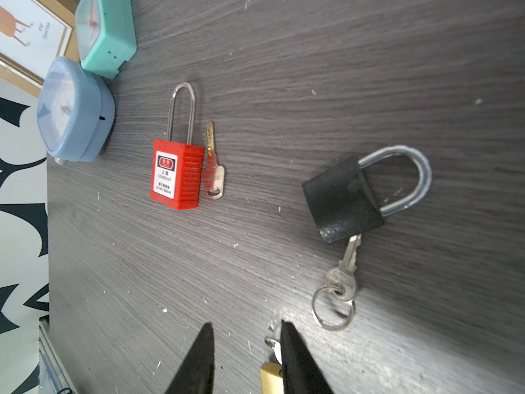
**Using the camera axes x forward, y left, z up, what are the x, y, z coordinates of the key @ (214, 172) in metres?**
0.166, 0.025, 0.022

